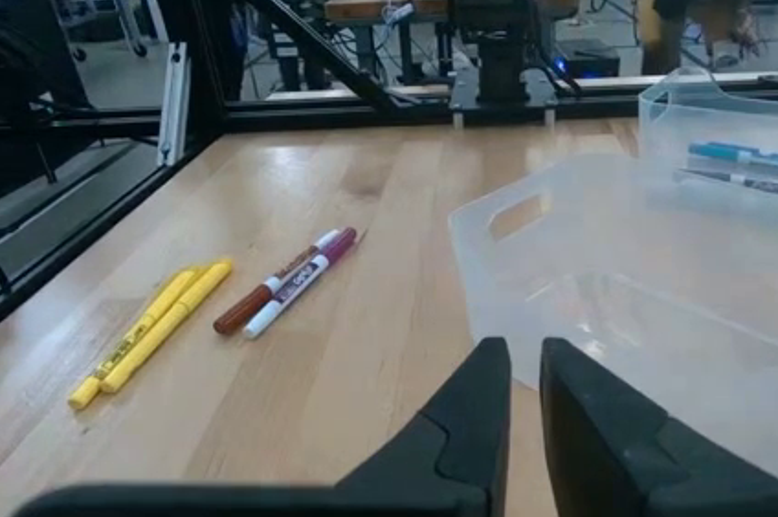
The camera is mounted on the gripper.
1. In the gripper's frame of reference, is the slim yellow marker at pixel <85, 393> up or down from the jaws' axis, and how much, in inches?
4.5 inches down
2. With 20 inches more along my pointing direction, would I still be short of the slim yellow marker at pixel <85, 393>?
No
3. In order to align with the slim yellow marker at pixel <85, 393>, should the arm translate left or right?
Left
